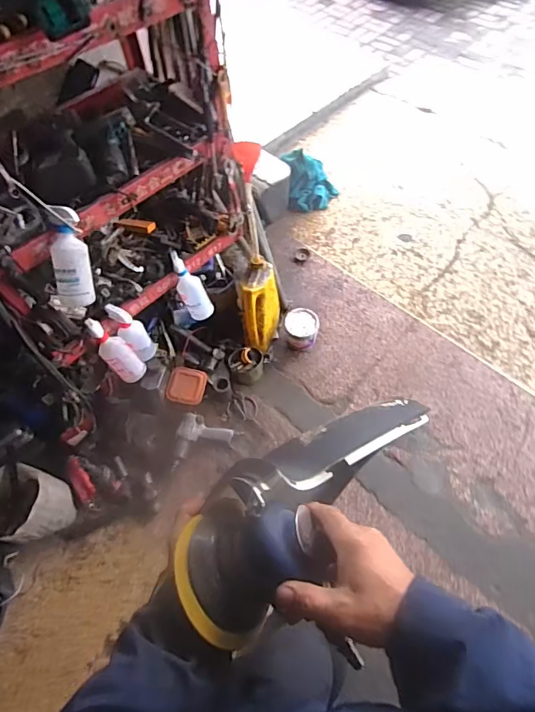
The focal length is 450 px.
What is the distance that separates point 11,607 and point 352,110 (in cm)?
275.1

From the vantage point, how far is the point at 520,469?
57.08 inches

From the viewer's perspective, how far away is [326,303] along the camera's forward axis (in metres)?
1.808

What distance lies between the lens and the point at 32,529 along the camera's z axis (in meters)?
1.269

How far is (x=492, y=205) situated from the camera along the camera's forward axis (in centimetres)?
207.7

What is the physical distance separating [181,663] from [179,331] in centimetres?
128.6

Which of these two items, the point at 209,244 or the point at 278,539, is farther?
the point at 209,244

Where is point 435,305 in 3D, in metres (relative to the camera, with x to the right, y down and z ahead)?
(0.693, -0.214, 1.786)

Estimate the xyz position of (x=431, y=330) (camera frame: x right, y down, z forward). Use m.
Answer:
(0.649, -0.108, 1.717)

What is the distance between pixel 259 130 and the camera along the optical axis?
2.299 metres

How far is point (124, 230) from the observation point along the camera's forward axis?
136.9cm

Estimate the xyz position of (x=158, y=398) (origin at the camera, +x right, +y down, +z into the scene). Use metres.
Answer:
(-0.350, 0.132, 1.509)

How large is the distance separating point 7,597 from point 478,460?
140.1 centimetres

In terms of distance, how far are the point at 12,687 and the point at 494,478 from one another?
4.875 ft

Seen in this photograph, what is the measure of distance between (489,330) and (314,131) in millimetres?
1447

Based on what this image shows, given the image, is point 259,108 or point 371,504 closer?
point 371,504

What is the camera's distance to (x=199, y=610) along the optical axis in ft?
1.315

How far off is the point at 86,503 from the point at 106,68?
1248 millimetres

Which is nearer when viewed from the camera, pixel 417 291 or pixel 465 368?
pixel 465 368

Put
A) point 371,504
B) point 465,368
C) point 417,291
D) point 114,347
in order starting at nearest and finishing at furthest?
1. point 114,347
2. point 371,504
3. point 465,368
4. point 417,291

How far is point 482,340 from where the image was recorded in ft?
5.577

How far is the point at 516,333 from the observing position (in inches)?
67.51

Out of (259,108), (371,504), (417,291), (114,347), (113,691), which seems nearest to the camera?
(113,691)
